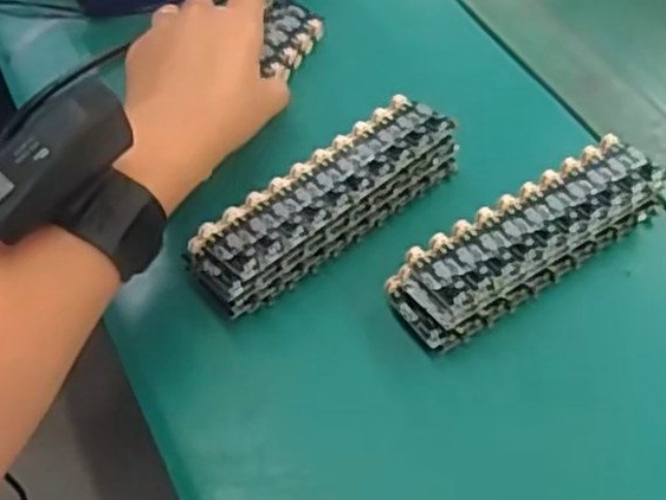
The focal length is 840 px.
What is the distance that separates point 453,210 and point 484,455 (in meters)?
0.149

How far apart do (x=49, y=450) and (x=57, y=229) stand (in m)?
0.620

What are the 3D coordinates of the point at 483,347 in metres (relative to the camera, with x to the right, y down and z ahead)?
(0.076, 0.049, 0.425)

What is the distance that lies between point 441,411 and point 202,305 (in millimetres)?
135

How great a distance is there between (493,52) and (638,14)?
4.93 inches

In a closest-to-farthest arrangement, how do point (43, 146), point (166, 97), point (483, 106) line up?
point (43, 146) → point (166, 97) → point (483, 106)

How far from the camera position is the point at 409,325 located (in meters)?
0.431

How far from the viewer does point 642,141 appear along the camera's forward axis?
50.3 cm

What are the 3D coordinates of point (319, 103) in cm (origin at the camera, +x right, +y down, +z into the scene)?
(-0.8, -9.5, 54.4)

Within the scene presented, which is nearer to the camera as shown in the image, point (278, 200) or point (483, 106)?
point (278, 200)

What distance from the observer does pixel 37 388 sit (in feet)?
1.131

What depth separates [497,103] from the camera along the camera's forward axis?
0.539 m

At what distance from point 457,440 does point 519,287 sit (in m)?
0.086

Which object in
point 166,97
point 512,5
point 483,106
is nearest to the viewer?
point 166,97

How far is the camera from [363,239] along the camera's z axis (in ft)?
1.558

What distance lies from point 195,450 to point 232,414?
0.99 inches

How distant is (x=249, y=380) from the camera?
42.0cm

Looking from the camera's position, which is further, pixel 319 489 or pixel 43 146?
pixel 319 489

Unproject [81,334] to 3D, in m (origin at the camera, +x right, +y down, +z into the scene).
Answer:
(-0.109, 0.037, 0.363)

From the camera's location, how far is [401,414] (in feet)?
1.335

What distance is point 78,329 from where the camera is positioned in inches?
14.17

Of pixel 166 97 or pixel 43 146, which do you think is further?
pixel 166 97

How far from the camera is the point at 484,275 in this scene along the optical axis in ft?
1.404
